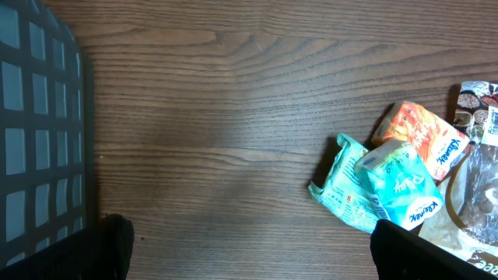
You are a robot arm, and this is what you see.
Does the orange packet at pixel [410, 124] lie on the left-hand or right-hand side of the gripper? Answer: Right.
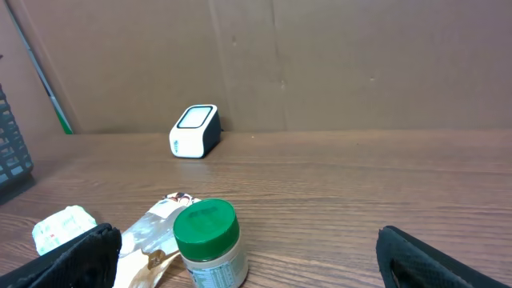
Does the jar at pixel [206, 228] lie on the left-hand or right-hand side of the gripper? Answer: Left.
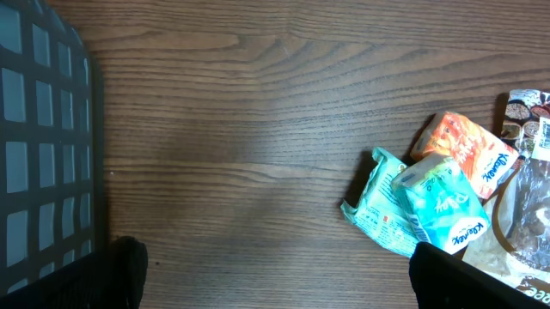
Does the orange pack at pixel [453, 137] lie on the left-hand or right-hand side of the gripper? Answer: Right.
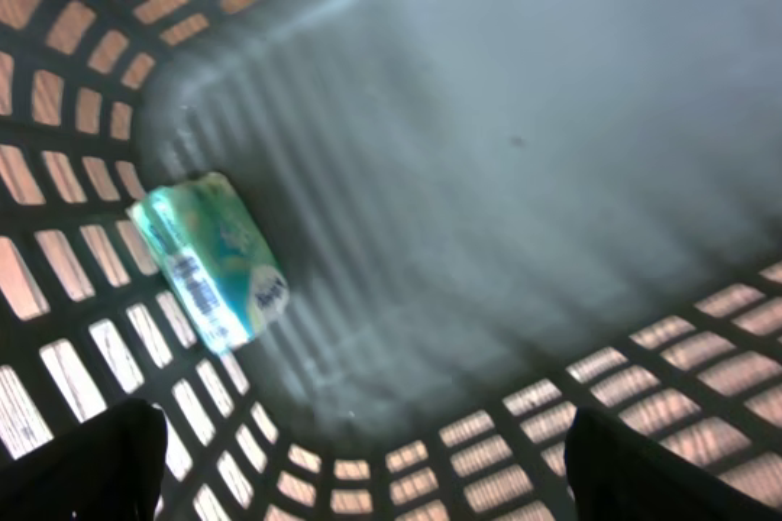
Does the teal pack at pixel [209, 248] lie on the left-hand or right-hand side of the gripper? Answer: Left.
